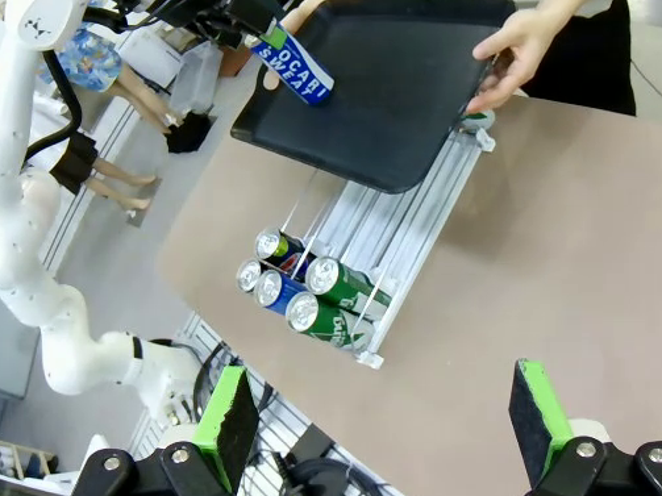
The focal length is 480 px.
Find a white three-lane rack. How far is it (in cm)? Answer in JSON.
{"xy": [382, 233], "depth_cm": 74.5}
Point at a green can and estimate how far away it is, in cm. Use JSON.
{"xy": [315, 319], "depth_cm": 56.8}
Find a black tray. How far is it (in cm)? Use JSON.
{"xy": [402, 66], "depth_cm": 62.2}
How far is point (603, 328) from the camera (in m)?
0.520
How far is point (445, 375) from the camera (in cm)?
60.0
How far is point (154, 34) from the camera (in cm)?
317.6
